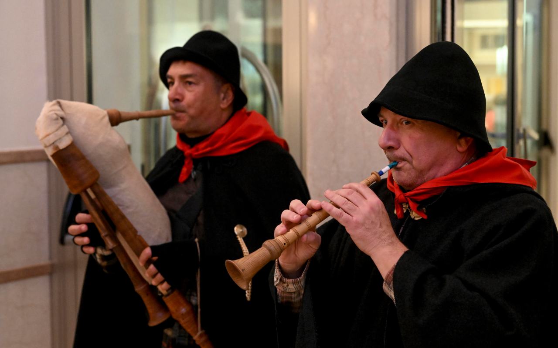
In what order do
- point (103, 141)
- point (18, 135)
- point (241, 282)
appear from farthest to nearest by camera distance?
point (18, 135) → point (103, 141) → point (241, 282)

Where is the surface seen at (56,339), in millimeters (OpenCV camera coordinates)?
(-1334, 992, 3889)

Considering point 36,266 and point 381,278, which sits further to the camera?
point 36,266

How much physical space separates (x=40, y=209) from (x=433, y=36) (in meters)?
2.43

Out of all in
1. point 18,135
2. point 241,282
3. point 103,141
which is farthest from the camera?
point 18,135

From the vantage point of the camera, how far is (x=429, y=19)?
2.65m

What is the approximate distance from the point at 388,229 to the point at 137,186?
1.19m

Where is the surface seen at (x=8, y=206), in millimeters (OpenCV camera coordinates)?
(-1500, 182, 3600)

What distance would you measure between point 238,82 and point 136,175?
0.64 metres

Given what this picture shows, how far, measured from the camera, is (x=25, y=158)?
3.66 metres

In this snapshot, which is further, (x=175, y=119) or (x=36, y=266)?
(x=36, y=266)

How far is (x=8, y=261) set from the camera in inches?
142

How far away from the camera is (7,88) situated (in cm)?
362

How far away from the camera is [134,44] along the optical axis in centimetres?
389

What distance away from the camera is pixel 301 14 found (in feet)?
10.2

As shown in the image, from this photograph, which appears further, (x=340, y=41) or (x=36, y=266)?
(x=36, y=266)

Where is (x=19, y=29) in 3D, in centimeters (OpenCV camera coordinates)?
(-146, -82, 367)

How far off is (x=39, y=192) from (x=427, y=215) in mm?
2641

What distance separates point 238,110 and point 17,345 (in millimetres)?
1949

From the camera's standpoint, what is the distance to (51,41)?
3.83 meters

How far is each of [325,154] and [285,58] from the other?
1.98ft

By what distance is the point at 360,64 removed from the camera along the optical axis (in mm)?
2719

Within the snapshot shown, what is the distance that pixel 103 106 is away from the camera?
3975 mm
